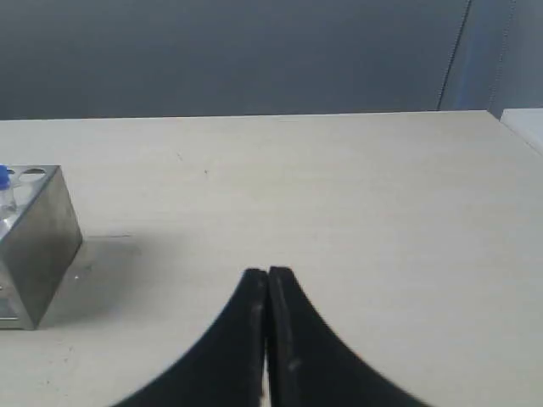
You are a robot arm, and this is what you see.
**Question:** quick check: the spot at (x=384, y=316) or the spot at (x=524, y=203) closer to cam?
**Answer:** spot at (x=384, y=316)

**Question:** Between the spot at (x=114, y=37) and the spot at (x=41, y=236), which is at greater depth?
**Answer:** spot at (x=114, y=37)

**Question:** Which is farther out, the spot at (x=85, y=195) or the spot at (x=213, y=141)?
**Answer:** spot at (x=213, y=141)

